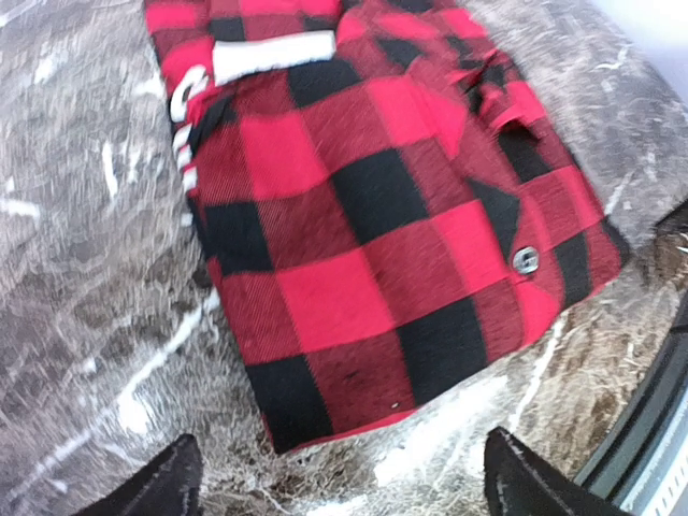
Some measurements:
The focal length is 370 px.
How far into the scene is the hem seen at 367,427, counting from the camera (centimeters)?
Roughly 15.1 cm.
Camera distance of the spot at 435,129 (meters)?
0.176 m.
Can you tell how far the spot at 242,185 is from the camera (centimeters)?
It's 16.8 cm away.
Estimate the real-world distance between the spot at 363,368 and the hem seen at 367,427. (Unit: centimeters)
I get 2.9 cm.
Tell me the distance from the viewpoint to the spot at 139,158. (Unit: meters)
It's roughly 0.194 m from the lens.
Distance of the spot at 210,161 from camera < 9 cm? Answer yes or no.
no
